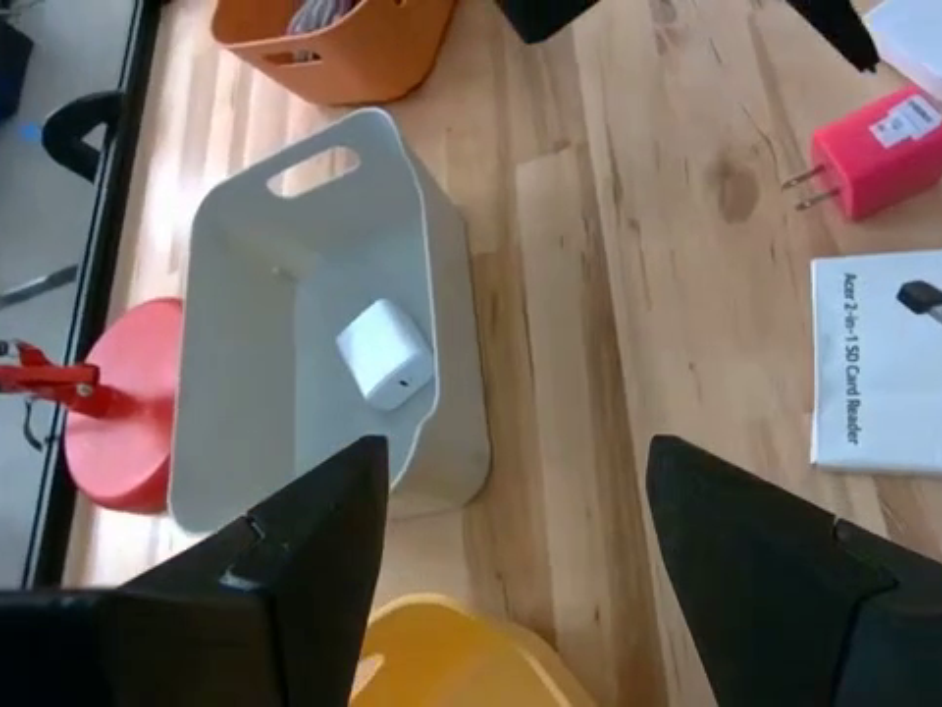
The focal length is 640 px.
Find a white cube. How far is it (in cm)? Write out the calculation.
Position in the image: (385, 354)
Edge pixels: (356, 316), (415, 395)
Apparent size = √((415 − 356)² + (395 − 316)²) = 99 px
True size ≈ 5.3 cm
Distance from the camera = focal length × true size ÷ apparent size = 640 × 5.3 ÷ 99 = 34.3 cm
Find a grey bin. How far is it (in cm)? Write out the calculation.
Position in the image: (244, 217)
Edge pixels: (183, 328), (471, 307)
Apparent size = √((471 − 183)² + (328 − 307)²) = 289 px
True size ≈ 15.4 cm
Distance from the camera = focal length × true size ÷ apparent size = 640 × 15.4 ÷ 289 = 34.1 cm
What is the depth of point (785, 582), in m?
0.07
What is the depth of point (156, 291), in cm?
49.8
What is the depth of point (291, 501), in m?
0.08
